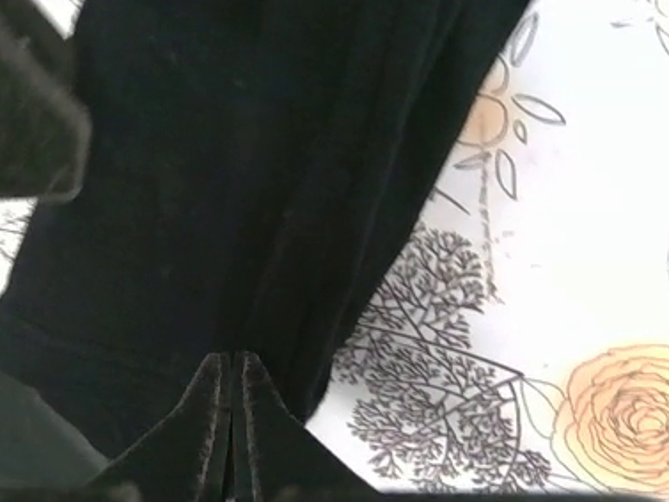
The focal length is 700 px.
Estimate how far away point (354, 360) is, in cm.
17.9
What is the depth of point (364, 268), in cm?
15.7
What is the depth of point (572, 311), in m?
0.153
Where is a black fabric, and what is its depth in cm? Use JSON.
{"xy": [300, 11], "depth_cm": 14.7}
